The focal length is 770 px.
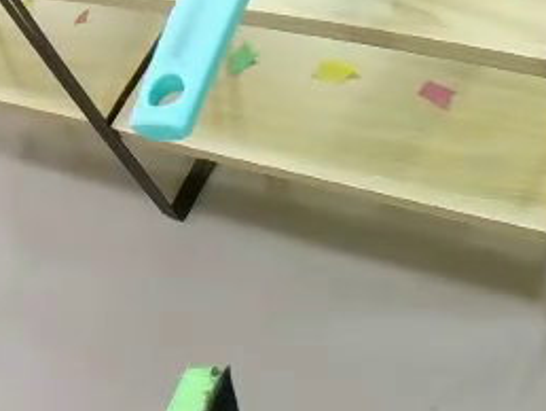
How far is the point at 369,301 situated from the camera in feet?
2.26

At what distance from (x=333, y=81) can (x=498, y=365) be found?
0.910 ft

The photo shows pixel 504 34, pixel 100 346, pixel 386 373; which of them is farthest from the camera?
pixel 100 346

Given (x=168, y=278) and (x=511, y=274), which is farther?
(x=168, y=278)

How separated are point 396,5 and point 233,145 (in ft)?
0.81

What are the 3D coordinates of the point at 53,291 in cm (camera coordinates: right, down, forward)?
(-24.0, 9.2, 80.9)

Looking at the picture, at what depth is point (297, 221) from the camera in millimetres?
757

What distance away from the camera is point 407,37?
1.290 feet

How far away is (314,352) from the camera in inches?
26.86

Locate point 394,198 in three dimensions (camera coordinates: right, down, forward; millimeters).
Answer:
(89, -5, 556)

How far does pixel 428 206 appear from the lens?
1.776 ft

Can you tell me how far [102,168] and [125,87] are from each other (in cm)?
20.1

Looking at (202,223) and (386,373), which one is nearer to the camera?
(386,373)

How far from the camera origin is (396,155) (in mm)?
569

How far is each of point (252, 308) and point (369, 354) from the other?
12.5 centimetres

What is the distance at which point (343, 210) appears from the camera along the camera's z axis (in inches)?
29.37

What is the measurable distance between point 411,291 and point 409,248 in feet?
0.14

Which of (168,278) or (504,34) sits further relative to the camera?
(168,278)

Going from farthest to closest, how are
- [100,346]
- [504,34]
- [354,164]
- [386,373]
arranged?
[100,346], [386,373], [354,164], [504,34]

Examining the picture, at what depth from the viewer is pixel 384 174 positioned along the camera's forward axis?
56.4 cm

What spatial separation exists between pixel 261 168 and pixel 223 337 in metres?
0.19

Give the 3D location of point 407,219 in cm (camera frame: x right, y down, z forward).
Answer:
(12.7, 1.3, 72.1)

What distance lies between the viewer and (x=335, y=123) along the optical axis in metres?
0.60
